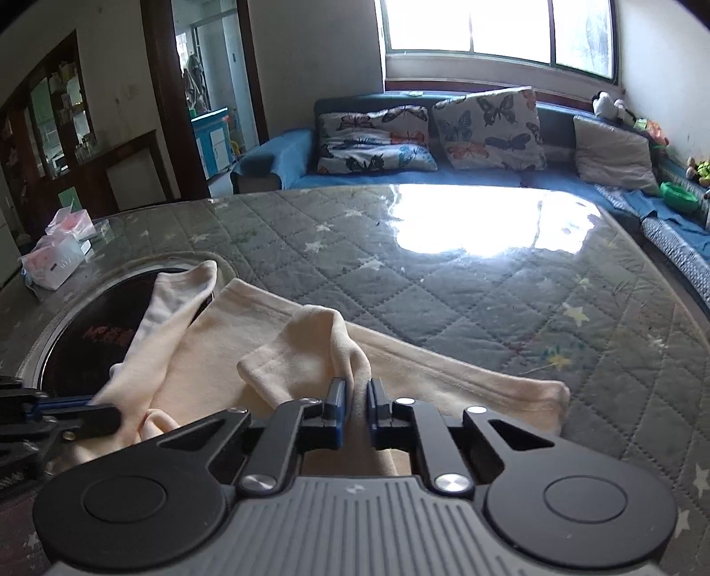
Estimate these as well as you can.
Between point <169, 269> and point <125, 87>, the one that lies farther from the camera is point <125, 87>.
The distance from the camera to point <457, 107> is 1.4 meters.
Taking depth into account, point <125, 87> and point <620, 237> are 2.9 meters apart.
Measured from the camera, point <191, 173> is 2.2 meters away.
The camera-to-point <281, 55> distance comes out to 1.5 meters.
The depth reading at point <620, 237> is 0.3 meters.
